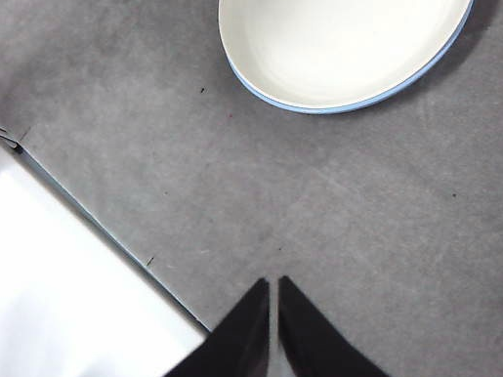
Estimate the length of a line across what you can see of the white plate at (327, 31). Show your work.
Actual span ≈ 18.7 cm
Edges: (221, 33), (458, 33)
Span in pixels = 458 - 221 = 237 px
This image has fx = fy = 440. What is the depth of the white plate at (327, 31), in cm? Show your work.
Depth = focal length × actual span / span in pixels = 440 × 18.7 / 237 = 34.7 cm
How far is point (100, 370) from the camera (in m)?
0.350
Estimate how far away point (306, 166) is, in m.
0.342
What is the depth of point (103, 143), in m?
0.423
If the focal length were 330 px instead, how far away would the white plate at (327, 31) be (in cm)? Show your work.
Depth = focal length × actual span / span in pixels = 330 × 18.7 / 237 = 26.0 cm
